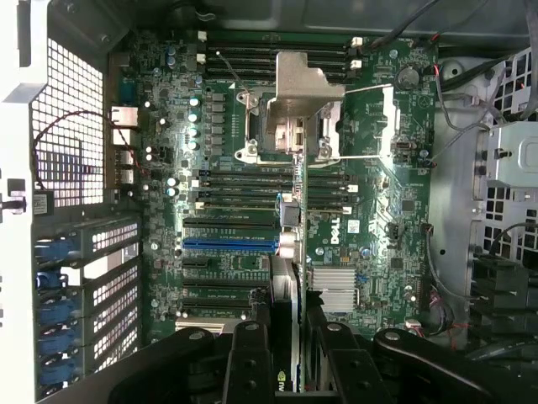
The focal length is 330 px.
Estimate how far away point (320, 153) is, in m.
0.32
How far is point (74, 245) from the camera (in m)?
0.22
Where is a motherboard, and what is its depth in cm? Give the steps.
Pixel: (215, 185)
Endpoints: (137, 186), (429, 186)
Span in the image = 429 − 137 = 292 px
True span ≈ 28.8 cm
Depth = focal length × true span / span in the image = 330 × 28.8 / 292 = 32.5 cm
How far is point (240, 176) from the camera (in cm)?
32.4
